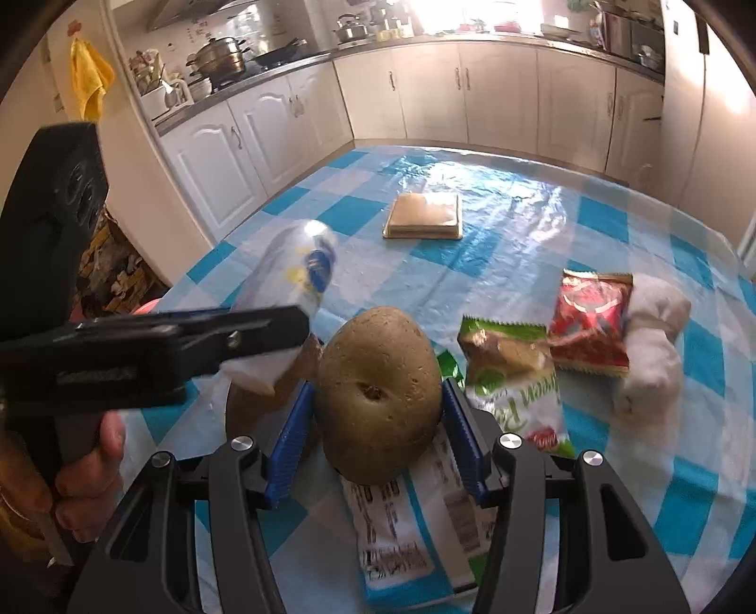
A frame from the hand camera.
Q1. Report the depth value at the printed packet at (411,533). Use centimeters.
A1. 9.0 cm

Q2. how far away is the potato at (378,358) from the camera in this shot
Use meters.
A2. 0.108 m

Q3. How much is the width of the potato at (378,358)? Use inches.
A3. 2.0 in

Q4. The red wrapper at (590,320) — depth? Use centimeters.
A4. 12.5 cm

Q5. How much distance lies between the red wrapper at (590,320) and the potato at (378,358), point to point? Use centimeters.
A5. 11.4 cm

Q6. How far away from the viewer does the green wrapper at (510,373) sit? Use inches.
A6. 4.5 in

